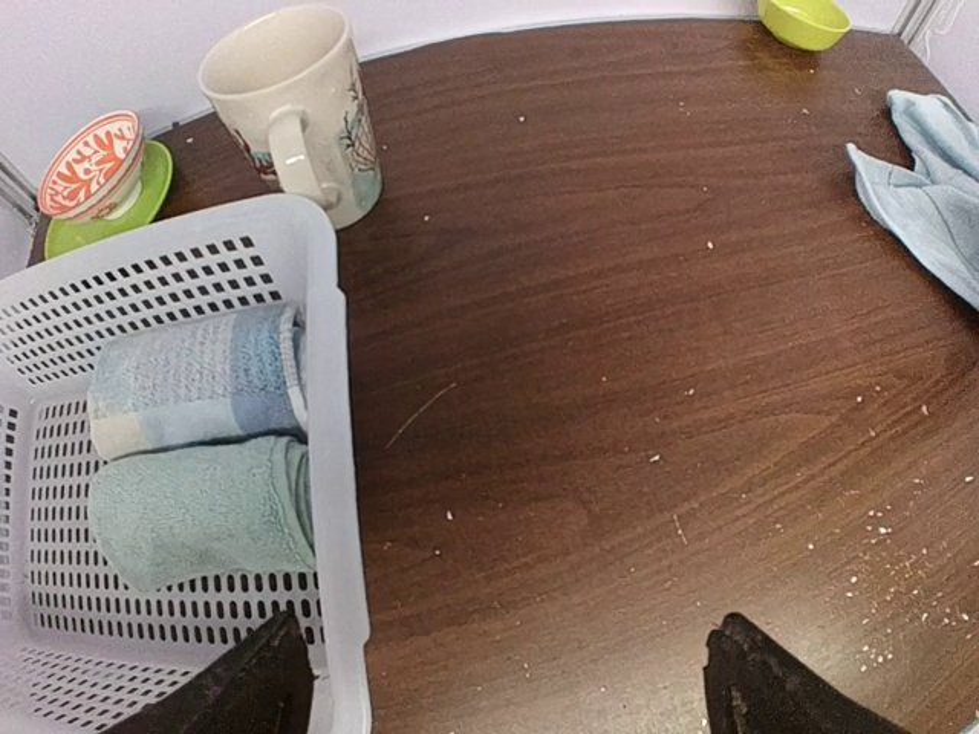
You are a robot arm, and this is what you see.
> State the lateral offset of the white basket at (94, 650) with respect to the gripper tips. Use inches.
Left: 10.7 inches.
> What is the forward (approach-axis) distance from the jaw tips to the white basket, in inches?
Around 2.9 inches.
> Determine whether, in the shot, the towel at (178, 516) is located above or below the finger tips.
Above.
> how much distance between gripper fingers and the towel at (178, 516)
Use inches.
Around 7.8 inches.
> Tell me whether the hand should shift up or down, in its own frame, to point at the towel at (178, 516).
Down.
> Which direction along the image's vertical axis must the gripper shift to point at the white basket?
Down.
